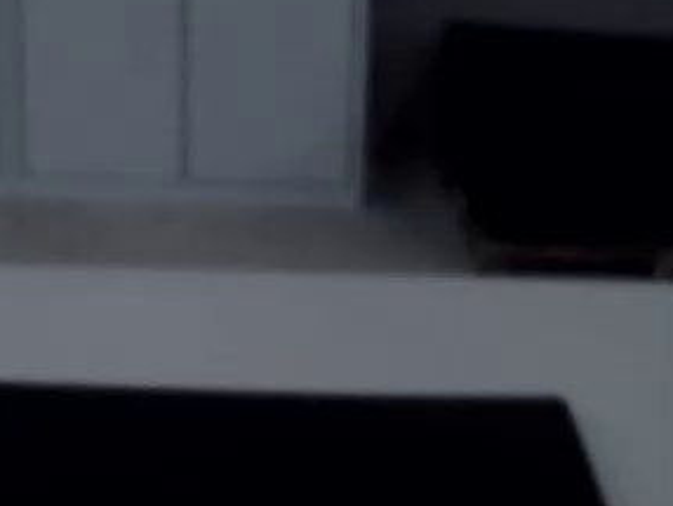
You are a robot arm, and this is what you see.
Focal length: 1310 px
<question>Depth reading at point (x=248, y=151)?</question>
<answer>Looks like 3.53 m.</answer>
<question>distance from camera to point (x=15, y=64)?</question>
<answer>Looks like 3.42 m.</answer>
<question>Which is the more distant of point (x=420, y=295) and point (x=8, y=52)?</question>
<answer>Farther: point (x=8, y=52)</answer>
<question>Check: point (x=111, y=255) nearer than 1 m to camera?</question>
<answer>no</answer>
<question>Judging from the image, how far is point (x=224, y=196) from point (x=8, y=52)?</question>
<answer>Best guess: 0.71 m.</answer>
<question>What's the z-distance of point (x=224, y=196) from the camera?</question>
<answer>Around 3.57 m.</answer>
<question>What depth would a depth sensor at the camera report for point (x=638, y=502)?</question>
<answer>Approximately 0.78 m.</answer>
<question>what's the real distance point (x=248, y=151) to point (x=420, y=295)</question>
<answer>I get 2.46 m.</answer>
